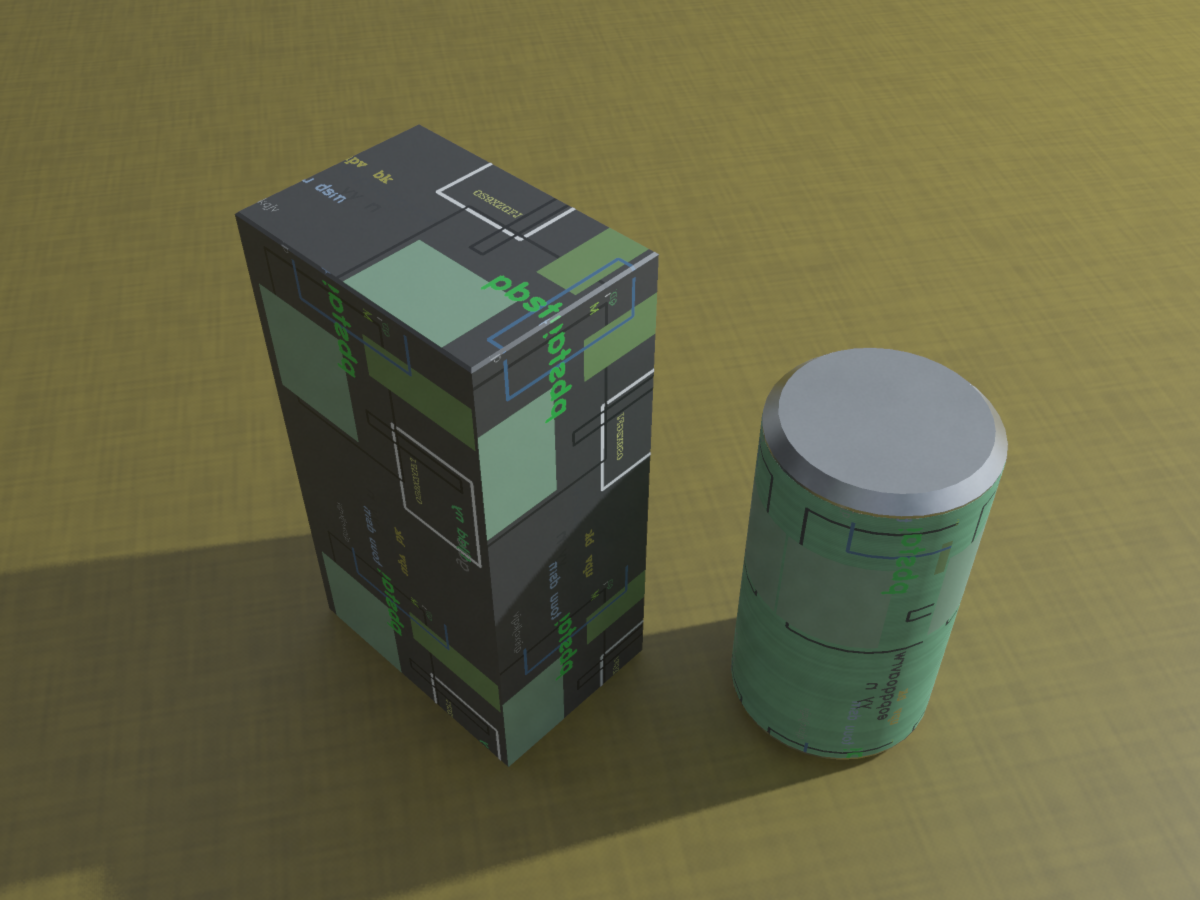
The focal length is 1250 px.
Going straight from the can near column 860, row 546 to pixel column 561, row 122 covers forty-three centimetres.
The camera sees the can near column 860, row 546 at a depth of thirty-three centimetres.
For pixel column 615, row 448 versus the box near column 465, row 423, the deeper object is pixel column 615, row 448.
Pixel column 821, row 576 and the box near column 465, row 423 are eleven centimetres apart.
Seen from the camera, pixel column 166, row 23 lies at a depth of seventy-seven centimetres.
